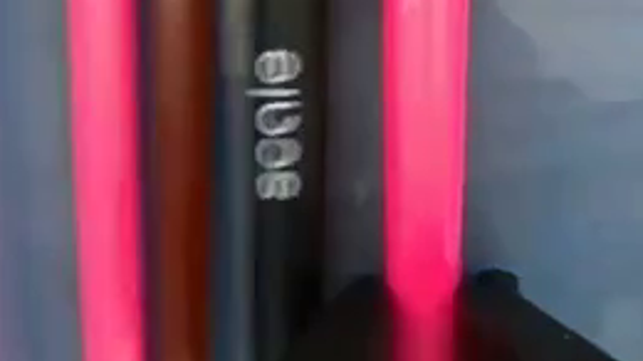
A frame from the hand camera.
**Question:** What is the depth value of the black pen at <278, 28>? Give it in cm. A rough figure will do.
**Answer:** 10

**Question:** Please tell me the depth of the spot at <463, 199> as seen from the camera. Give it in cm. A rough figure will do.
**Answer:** 11

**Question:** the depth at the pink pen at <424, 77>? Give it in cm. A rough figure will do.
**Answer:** 9

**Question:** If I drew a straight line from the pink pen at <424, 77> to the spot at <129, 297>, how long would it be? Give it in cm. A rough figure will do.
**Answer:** 5

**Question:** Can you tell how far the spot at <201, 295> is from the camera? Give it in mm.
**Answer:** 106

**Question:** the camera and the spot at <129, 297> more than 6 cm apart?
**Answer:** Yes.

